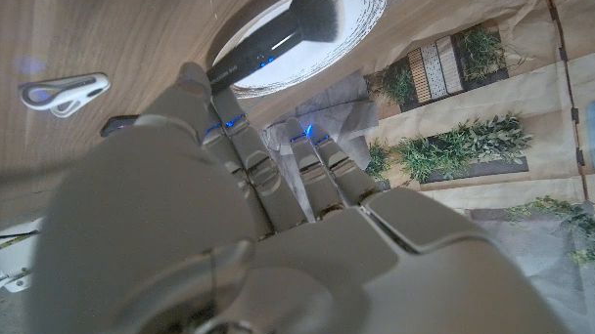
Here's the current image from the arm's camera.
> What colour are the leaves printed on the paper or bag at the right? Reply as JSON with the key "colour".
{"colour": "green"}
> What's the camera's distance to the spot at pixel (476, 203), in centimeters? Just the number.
54.3
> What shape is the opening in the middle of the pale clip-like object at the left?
It is a rounded, elongated loop.
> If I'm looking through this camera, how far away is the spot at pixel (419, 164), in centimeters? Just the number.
59.2
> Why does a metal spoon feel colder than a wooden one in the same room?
Metal conducts heat away from your skin faster than wood does, so it feels colder even at the same temperature.
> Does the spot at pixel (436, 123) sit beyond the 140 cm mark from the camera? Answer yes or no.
No.
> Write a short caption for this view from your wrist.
A grey robotic hand reaches across a wooden surface beside a crumpled sheet printed with plants.
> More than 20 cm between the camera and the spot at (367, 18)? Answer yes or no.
Yes.
